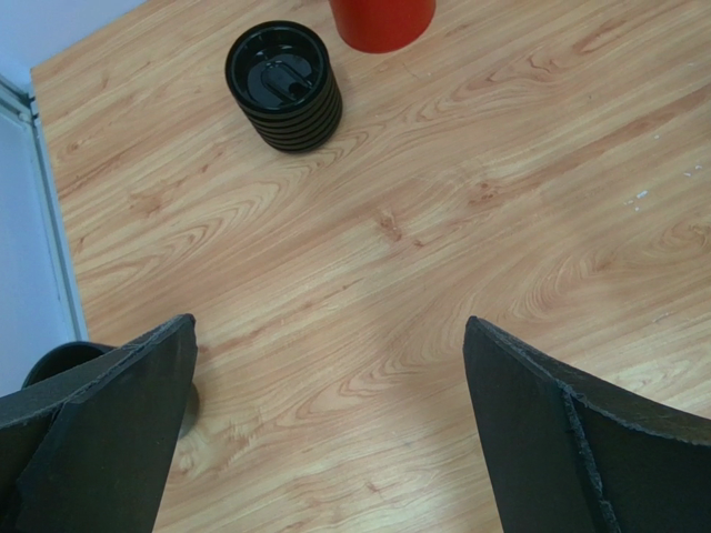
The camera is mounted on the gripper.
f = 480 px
Quick one: depth of the surface at [123, 351]? No need to be exact. Roughly 11 cm.
Taking depth into account, what's the distance between the surface at [236, 163] and the surface at [194, 282]? No need to be exact. That's roughly 13 cm.
Is the surface at [584, 111] in excess of 20 cm from the lens? Yes.
nearer the camera? the surface at [82, 120] or the surface at [627, 340] The surface at [627, 340], I think.
is the camera less than 28 cm away from the surface at [194, 282] No.
Is the surface at [236, 163] less than 30 cm from the camera? No.
